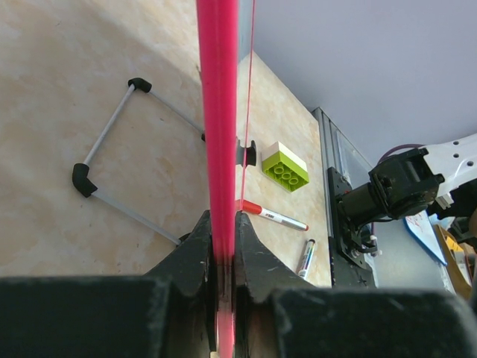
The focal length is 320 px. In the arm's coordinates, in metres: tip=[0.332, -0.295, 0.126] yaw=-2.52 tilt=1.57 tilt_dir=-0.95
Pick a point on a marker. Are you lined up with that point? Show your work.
Marker: at (309, 251)
Spot straight below the gripper: (113, 290)
Error right in the image ≈ 0.243 m
Error up in the image ≈ 0.111 m
Image right, in the arm's axes = (cos(yaw), sin(yaw)) = (cos(-2.52), sin(-2.52)) = (-0.813, -0.582)
Image up, in the arm's axes = (-sin(yaw), cos(yaw)) = (0.582, -0.813)
Move = error right × image right + error up × image up = 0.243 × (-0.813, -0.582) + 0.111 × (0.582, -0.813) = (-0.133, -0.232) m
Goal = tip + move = (0.332, -0.295) + (-0.133, -0.232) = (0.199, -0.527) m
Distance to move = √((-0.133)² + (-0.232)²) = 0.267 m
Lined up (within 0.02 m)? 0.267 ≥ 0.02, so no
